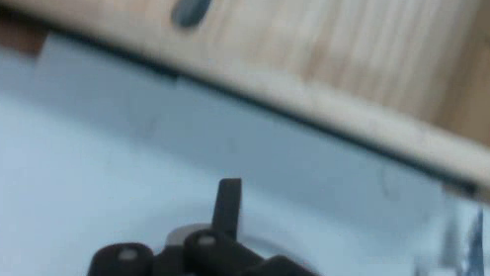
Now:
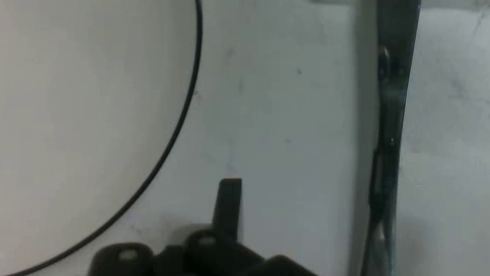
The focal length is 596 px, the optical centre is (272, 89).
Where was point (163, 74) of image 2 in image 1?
out of view
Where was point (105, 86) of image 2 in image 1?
out of view
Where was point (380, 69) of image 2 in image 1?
out of view
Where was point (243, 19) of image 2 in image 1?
out of view
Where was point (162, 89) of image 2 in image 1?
out of view
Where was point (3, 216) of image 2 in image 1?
out of view
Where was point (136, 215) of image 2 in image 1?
out of view
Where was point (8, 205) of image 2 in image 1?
out of view
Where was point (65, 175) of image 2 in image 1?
out of view
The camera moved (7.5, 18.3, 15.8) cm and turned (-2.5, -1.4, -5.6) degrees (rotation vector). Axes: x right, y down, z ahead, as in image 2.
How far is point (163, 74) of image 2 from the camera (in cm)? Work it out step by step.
Match in image 1: out of view, so can't triangulate
Estimated depth ≈ 23.5 cm
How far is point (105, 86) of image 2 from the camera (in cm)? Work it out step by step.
Match in image 1: out of view, so can't triangulate
Estimated depth ≈ 23.5 cm
